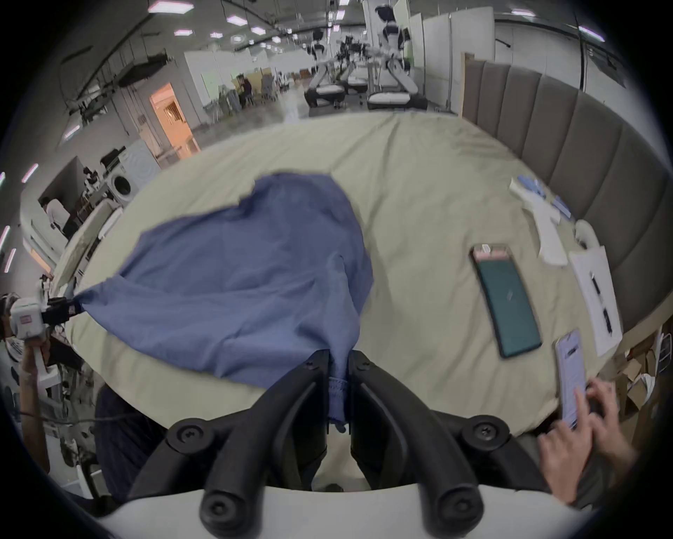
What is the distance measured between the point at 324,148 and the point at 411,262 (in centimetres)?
42.6

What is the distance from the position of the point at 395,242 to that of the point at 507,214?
249mm

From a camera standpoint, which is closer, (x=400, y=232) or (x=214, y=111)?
(x=400, y=232)

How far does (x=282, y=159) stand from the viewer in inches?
18.99

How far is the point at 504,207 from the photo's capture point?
0.947 ft

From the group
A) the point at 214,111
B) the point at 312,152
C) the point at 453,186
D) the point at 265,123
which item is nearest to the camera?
the point at 453,186

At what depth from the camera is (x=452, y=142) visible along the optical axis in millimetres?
460

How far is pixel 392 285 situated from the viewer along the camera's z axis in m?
0.24

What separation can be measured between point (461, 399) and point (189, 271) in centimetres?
42.7

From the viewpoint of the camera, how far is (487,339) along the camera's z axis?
18.0 centimetres

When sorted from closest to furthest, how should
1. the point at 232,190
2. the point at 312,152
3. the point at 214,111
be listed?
the point at 232,190 < the point at 312,152 < the point at 214,111

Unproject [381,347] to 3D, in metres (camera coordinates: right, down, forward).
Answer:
(0.048, 0.082, 0.198)

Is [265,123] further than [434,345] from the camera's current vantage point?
Yes

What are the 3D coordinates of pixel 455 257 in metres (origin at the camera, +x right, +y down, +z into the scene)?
(0.165, -0.017, 0.246)

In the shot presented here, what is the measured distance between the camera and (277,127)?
73.4 cm

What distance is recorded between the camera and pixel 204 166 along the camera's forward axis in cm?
61.0

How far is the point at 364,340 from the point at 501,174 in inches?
20.37

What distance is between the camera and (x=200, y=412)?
0.550ft

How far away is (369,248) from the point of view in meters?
0.27

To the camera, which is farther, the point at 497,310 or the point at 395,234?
the point at 395,234

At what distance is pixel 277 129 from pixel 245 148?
0.20m

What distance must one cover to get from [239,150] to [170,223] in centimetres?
41.5

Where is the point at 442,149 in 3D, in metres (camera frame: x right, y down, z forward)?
(0.289, -0.327, 0.430)
